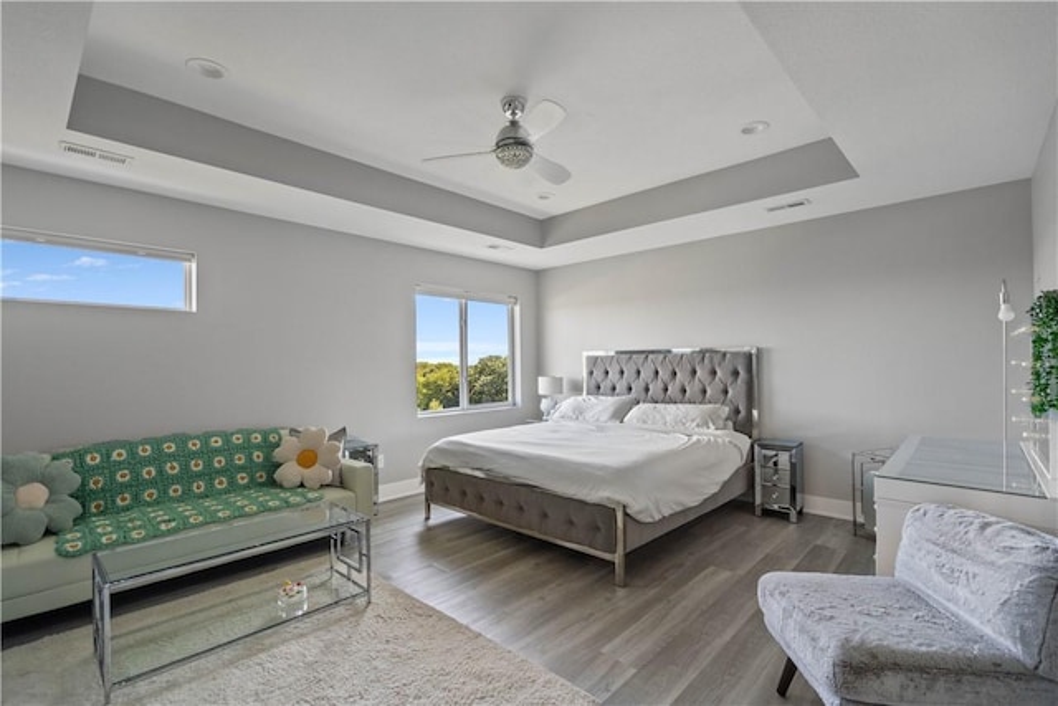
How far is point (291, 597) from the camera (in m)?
2.595
